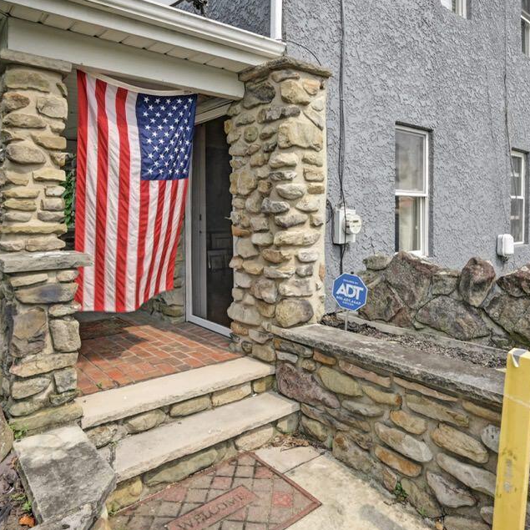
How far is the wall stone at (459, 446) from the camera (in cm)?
198.0
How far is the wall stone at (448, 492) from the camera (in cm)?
198.2
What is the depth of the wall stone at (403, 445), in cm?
218.4
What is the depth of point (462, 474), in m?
1.859
